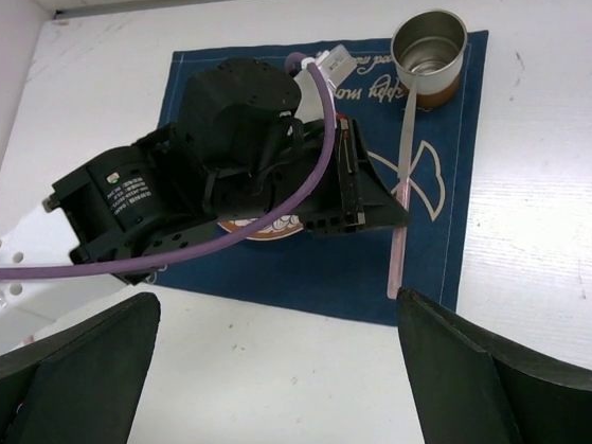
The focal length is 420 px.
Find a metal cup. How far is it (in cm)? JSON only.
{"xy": [429, 42], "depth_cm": 48.3}
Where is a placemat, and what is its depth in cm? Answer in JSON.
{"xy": [287, 268], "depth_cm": 52.9}
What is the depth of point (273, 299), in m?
0.527
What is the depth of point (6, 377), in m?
0.074
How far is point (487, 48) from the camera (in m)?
0.500
